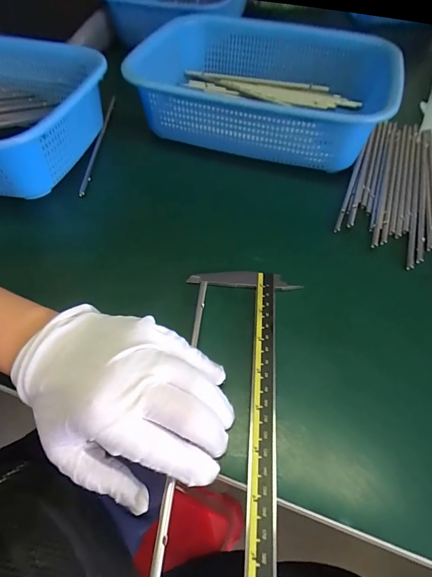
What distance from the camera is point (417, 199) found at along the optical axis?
34.3 cm

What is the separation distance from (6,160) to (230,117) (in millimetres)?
215

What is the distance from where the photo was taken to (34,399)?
200 millimetres

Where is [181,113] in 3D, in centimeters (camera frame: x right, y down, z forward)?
(-3.7, -18.9, 36.5)

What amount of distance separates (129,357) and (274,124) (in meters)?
0.271

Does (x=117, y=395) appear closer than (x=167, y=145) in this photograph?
Yes

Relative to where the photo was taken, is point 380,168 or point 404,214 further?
point 380,168

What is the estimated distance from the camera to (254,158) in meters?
0.378

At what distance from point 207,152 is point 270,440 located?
0.301m

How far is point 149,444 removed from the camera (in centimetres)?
17.8

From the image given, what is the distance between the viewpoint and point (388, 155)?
383 mm

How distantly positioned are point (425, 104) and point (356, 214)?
0.247 m

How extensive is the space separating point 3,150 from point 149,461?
0.870 ft

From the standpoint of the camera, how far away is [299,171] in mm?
369

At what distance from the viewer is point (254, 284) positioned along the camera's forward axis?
285mm

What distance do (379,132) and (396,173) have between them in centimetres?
6.5

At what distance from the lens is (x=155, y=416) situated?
0.592ft

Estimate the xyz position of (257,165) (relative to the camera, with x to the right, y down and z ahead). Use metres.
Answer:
(0.046, -0.137, 0.376)

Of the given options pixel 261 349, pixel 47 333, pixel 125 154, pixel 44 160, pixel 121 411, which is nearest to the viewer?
pixel 121 411

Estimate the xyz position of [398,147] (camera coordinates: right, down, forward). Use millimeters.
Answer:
(211, -163, 391)

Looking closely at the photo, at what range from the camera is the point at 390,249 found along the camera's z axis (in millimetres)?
309

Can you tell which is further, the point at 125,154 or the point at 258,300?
the point at 125,154

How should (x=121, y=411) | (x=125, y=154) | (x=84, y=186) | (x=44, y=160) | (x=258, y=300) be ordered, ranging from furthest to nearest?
(x=125, y=154) > (x=84, y=186) > (x=44, y=160) > (x=258, y=300) > (x=121, y=411)
